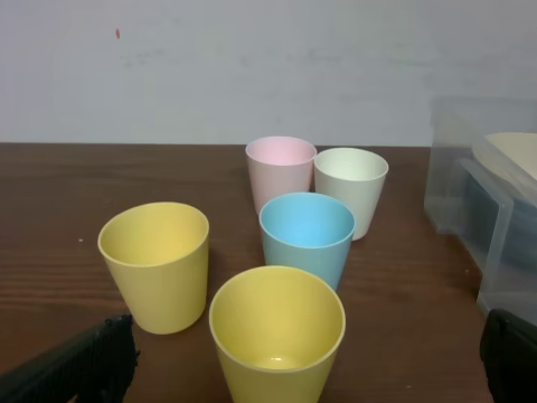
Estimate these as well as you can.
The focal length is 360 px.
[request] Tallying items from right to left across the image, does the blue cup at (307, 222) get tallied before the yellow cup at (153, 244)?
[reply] Yes.
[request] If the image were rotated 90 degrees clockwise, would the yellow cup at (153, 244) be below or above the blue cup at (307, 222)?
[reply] Above.
